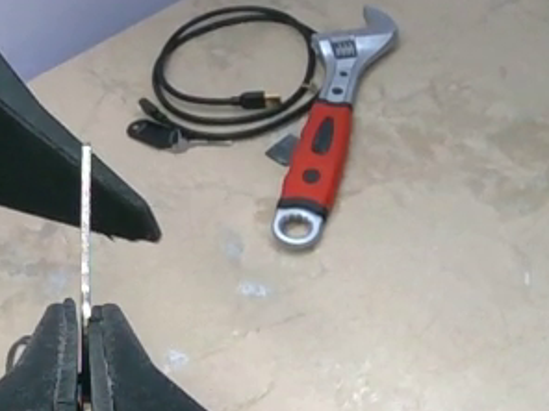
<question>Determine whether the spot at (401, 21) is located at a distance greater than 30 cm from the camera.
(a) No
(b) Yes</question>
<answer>b</answer>
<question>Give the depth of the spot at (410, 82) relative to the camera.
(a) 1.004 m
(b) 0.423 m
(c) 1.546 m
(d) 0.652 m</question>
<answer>d</answer>
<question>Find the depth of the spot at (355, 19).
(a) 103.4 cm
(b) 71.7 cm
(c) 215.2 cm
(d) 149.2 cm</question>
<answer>b</answer>
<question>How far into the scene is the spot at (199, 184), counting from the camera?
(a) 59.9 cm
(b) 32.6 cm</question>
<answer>a</answer>
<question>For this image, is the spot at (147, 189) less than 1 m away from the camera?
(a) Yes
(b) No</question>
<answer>a</answer>
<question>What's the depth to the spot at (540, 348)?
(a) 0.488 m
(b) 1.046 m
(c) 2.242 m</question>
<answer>a</answer>
